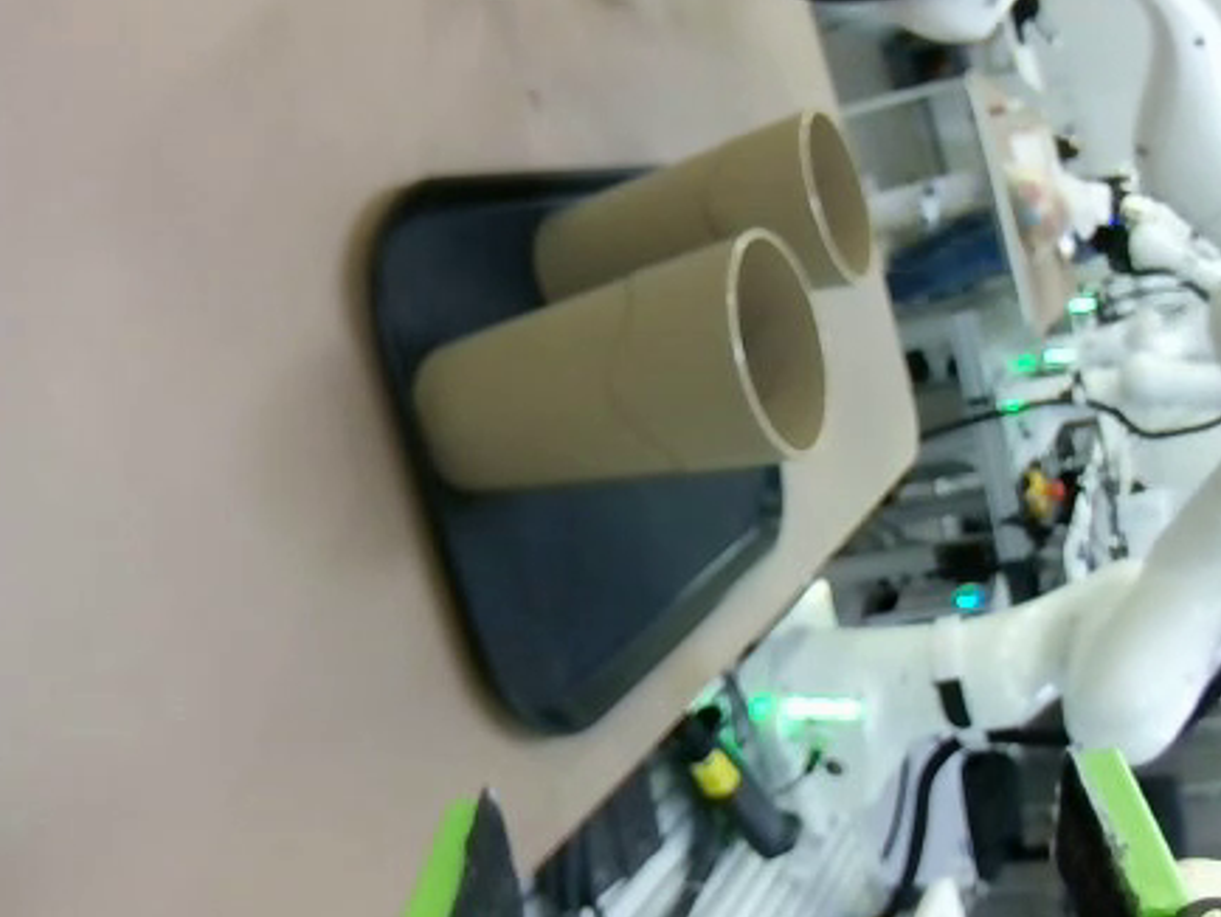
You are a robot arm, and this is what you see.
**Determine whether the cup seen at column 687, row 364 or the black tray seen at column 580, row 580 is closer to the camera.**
cup

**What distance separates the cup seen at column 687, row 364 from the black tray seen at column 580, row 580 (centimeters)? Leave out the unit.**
19.7

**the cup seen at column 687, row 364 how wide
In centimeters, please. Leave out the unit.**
7.1

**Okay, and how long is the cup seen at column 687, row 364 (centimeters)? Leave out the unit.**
16.7

